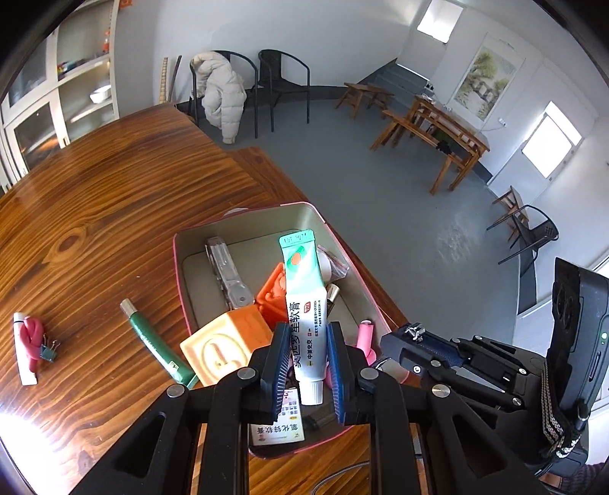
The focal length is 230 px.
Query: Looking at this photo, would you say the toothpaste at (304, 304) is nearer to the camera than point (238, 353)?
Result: Yes.
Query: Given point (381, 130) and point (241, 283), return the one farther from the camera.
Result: Point (381, 130).
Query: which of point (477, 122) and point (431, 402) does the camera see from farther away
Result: Point (477, 122).
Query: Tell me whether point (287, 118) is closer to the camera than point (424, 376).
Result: No.
